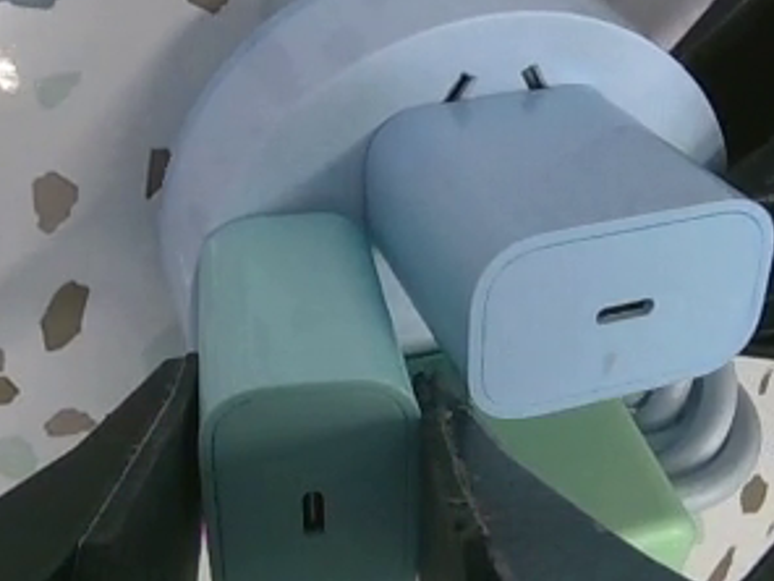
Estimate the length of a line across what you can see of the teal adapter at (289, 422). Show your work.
Real size ~ 2.6 cm
Endpoints: (201, 426), (418, 417)
Apparent size = sqrt((418 - 201)**2 + (426 - 417)**2) = 217 px
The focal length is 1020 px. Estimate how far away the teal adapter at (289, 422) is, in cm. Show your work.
Distance = focal length * real size / apparent size = 1020 * 2.6 / 217 = 12.2 cm
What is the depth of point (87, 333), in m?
0.196
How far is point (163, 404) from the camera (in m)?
0.125
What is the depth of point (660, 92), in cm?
17.0
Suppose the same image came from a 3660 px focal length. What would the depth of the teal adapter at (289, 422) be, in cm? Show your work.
Distance = focal length * real size / apparent size = 3660 * 2.6 / 217 = 43.9 cm
